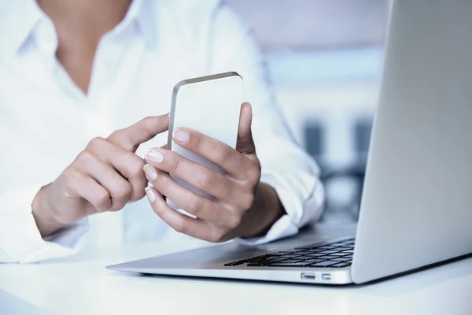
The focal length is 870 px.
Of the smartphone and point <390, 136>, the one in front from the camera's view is point <390, 136>.
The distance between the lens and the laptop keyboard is 29.3 in.
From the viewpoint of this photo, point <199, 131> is 29.4 in away.
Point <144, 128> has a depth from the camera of 31.4 in.
